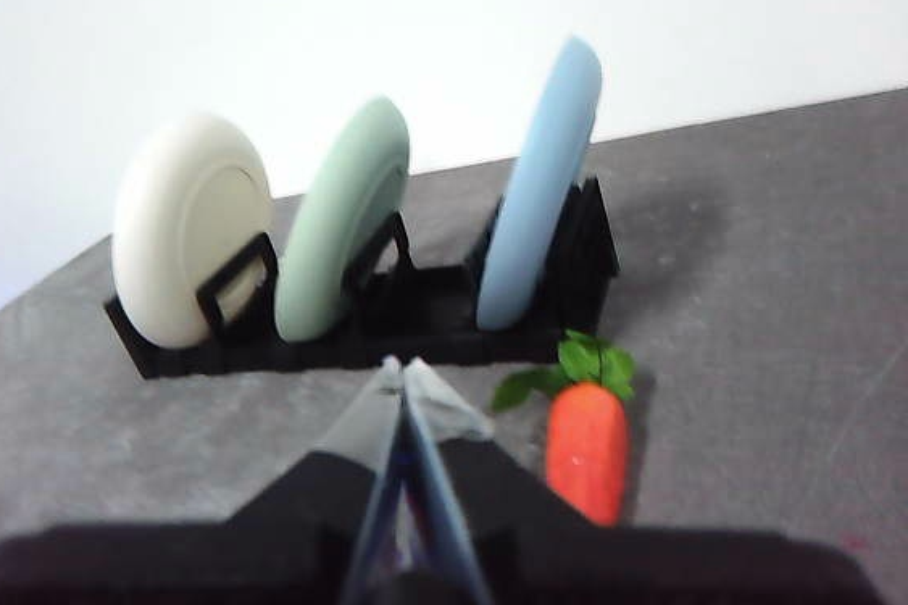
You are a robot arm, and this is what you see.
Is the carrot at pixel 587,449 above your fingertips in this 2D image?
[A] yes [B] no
B

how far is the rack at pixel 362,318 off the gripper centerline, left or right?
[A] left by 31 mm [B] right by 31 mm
A

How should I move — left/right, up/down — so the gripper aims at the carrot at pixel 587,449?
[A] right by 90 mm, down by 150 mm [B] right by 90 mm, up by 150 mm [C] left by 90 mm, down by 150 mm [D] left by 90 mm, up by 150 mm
A

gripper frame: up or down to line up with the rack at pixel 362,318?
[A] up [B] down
B

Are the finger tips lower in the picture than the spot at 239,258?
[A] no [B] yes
B

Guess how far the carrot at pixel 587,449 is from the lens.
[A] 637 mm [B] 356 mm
B

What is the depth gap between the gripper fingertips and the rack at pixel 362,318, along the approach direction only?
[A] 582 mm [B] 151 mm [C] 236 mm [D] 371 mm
D

